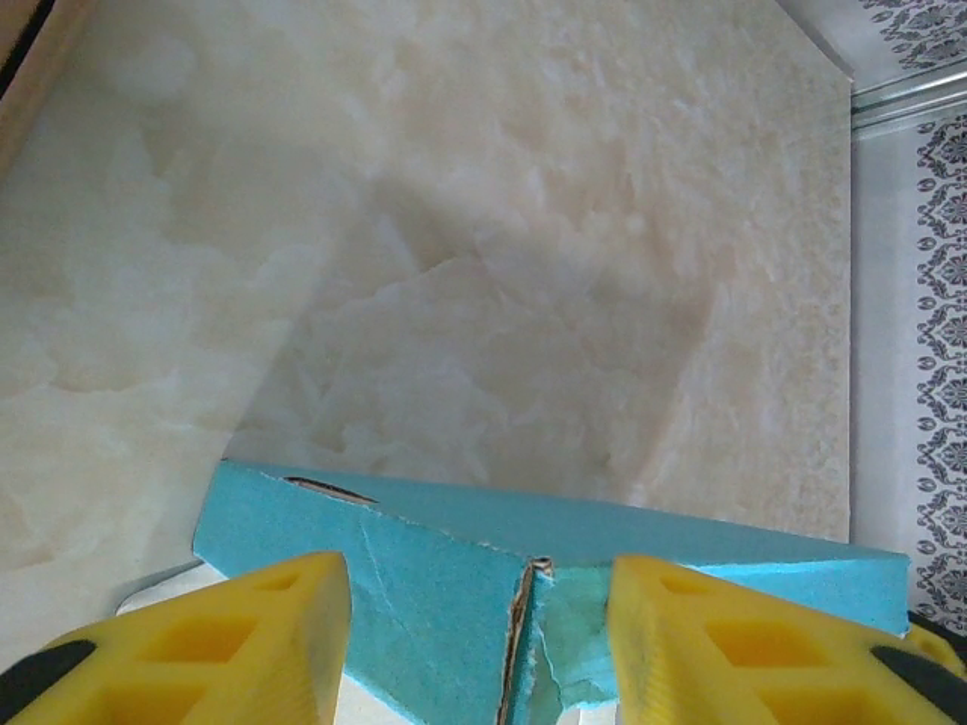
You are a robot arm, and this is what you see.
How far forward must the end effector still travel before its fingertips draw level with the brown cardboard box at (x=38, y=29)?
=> Looks like 5.6 cm.
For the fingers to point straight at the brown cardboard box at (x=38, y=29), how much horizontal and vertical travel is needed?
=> I'd say 8.2 cm to the left and 8.0 cm up.
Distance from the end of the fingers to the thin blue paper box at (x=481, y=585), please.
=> The gap is 0.3 cm.
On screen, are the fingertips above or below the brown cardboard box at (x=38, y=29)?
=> In the photo, the fingertips are below the brown cardboard box at (x=38, y=29).
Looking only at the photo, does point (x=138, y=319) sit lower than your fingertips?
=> No.
